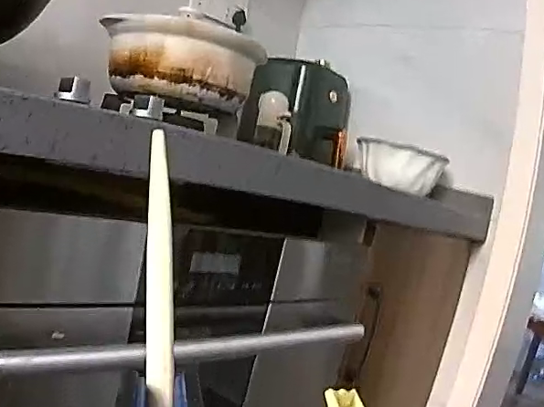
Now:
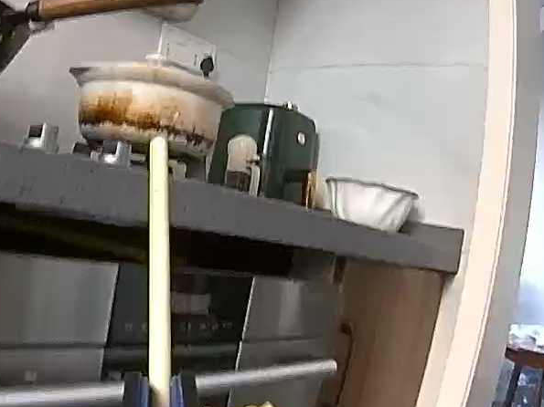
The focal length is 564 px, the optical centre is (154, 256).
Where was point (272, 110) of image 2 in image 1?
[305, 67]
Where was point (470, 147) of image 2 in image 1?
[503, 115]
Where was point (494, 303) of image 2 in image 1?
[519, 273]
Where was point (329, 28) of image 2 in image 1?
out of view
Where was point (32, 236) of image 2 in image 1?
[62, 192]
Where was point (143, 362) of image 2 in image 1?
hidden
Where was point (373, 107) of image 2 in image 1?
[406, 68]
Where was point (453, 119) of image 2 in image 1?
[487, 85]
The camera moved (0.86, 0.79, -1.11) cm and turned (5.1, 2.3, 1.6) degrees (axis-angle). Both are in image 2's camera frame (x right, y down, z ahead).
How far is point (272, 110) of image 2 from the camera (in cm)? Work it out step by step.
Match in image 1: (305, 67)
Lens distortion: too large to triangulate
Depth by eye ≈ 118.7 cm
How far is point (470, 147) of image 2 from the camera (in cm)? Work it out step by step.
Match in image 1: (503, 115)
Lens distortion: too large to triangulate
Depth by eye ≈ 101.8 cm
